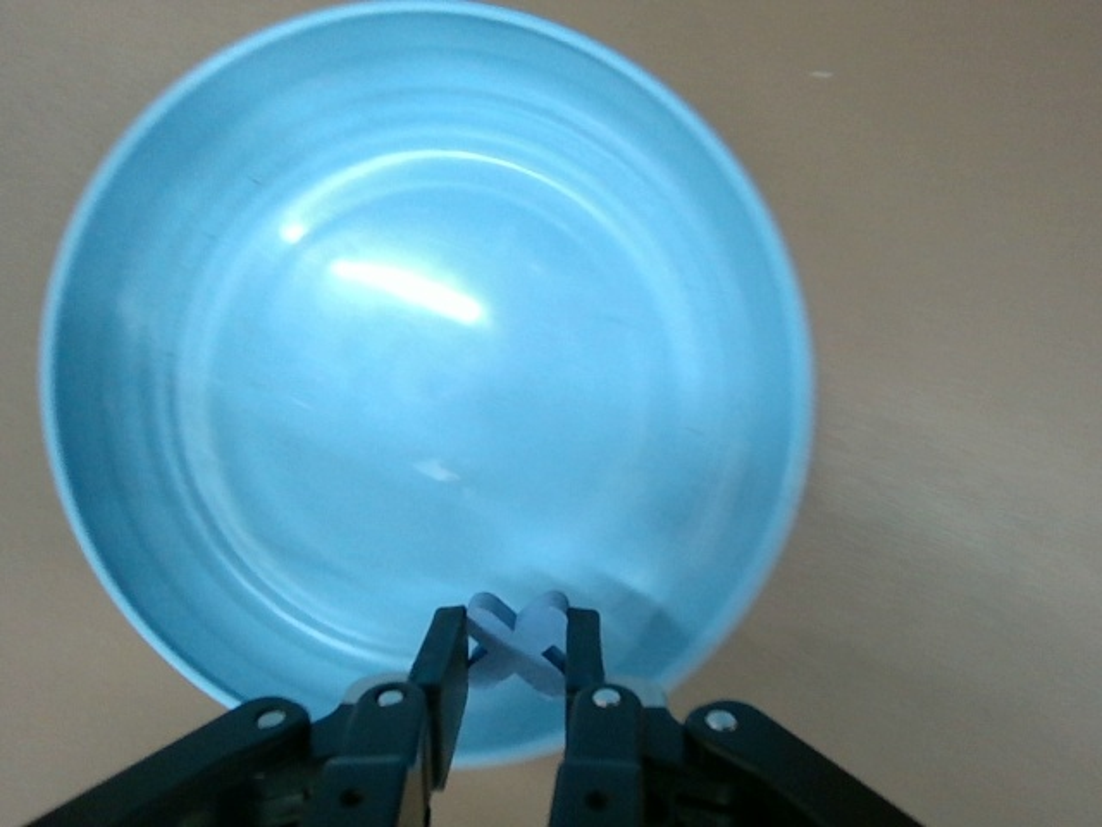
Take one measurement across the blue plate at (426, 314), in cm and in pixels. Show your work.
Real span ≈ 19.4 cm
Edge pixels: (43, 383), (803, 319)
Apparent span = √((803 - 43)² + (383 - 319)²) = 763 px
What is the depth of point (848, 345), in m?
0.193
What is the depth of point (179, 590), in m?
0.187
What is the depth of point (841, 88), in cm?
18.5
